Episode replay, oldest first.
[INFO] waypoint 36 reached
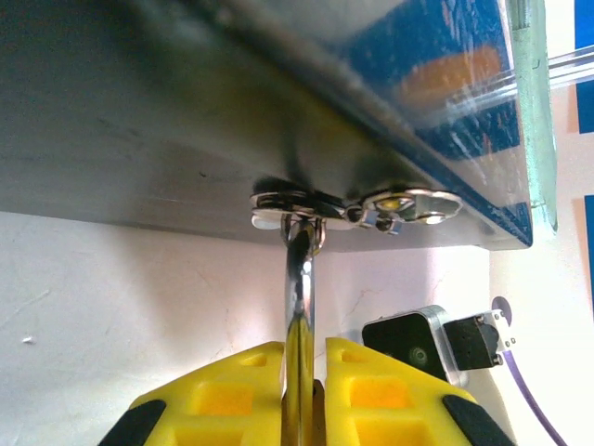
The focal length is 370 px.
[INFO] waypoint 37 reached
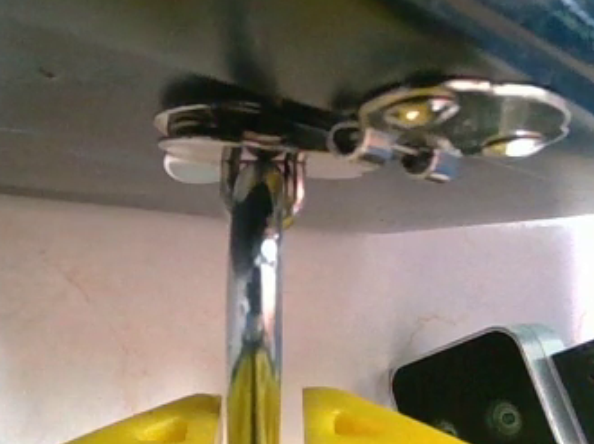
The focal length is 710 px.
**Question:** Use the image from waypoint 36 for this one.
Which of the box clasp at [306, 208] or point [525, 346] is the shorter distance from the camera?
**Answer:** box clasp at [306, 208]

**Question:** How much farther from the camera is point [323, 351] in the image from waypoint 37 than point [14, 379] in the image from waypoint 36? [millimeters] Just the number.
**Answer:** 94

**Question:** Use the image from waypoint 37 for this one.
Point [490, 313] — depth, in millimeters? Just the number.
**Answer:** 253

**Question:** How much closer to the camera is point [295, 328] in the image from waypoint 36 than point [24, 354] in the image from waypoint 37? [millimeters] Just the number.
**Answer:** 41

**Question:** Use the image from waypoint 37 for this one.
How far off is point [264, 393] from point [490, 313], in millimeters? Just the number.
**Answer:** 194

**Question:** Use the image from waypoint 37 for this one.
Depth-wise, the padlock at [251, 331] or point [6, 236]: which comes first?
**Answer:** padlock at [251, 331]

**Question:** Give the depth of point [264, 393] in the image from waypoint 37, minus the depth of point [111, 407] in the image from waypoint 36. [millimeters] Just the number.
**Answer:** -26

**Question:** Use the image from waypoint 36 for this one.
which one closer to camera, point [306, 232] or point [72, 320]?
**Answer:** point [306, 232]

